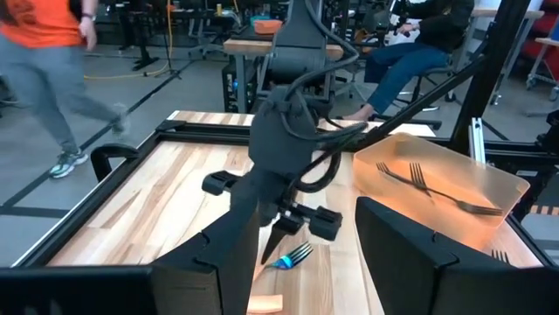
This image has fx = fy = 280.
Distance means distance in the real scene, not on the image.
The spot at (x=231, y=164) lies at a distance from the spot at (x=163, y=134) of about 0.21 meters.
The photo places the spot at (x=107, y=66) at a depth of 4.15 meters.
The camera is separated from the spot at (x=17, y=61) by 1.57 meters.
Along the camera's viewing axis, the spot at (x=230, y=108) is 2.63 meters out.
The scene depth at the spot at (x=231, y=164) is 0.63 meters.
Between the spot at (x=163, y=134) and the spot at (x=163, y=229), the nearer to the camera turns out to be the spot at (x=163, y=229).
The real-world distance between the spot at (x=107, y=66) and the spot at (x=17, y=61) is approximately 2.93 meters.
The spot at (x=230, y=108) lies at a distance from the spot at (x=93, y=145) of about 1.17 meters.
